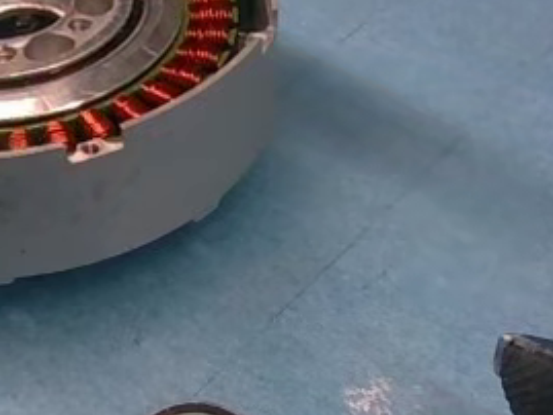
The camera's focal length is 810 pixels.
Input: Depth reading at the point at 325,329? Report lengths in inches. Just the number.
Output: 5.2
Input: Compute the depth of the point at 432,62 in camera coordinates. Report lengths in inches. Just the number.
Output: 7.2
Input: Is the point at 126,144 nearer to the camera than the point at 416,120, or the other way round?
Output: point at 126,144
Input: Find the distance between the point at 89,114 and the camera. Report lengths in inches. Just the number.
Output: 4.9
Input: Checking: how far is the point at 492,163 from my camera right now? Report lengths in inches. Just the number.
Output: 6.4
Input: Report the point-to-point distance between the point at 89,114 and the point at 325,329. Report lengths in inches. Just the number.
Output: 2.0
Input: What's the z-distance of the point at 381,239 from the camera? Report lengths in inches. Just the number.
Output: 5.8
